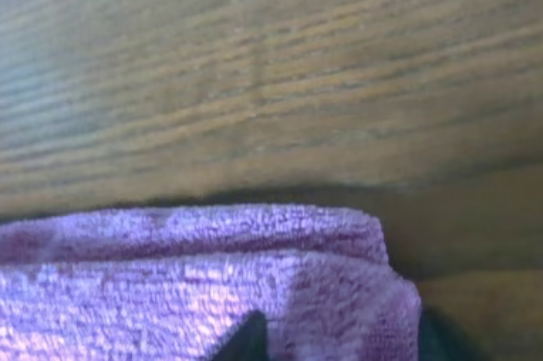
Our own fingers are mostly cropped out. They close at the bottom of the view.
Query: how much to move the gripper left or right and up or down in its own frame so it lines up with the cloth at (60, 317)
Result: Go 0.084 meters to the left and 0.027 meters down.
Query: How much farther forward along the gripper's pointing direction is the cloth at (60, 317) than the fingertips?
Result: The cloth at (60, 317): 0.037 meters.
